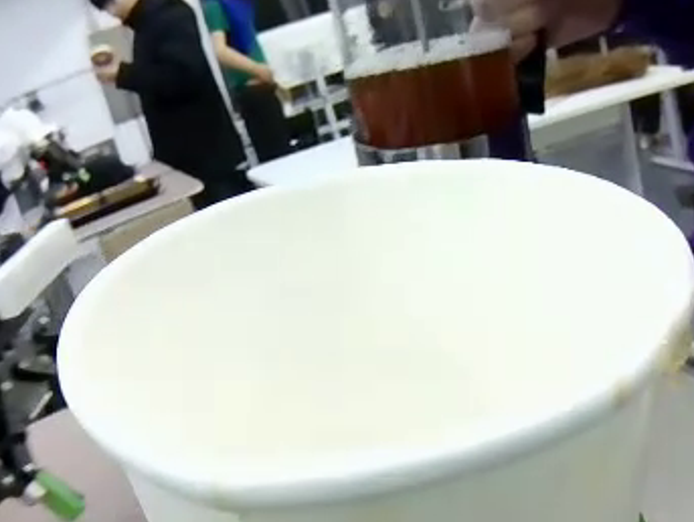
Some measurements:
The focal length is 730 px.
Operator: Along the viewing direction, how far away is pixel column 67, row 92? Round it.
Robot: 582 cm
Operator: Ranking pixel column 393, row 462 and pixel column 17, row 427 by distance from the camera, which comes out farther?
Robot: pixel column 17, row 427
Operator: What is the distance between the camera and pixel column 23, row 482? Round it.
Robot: 42 cm
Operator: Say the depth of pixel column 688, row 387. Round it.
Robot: 205 cm
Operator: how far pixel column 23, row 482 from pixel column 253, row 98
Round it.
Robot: 411 cm
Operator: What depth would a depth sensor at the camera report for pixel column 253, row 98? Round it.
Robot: 435 cm
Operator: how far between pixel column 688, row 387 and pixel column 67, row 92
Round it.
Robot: 538 cm
